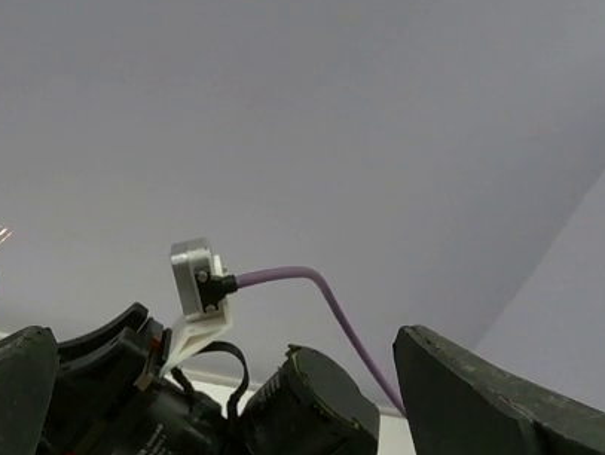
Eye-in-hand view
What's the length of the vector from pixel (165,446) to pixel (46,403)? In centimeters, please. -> 19.3 cm.
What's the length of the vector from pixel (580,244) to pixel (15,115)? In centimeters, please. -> 88.3 cm.
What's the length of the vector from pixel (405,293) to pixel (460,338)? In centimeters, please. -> 18.5 cm.
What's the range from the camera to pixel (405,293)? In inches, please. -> 39.0 in.
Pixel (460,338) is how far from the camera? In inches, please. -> 43.2 in.
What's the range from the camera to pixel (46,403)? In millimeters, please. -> 133 mm.
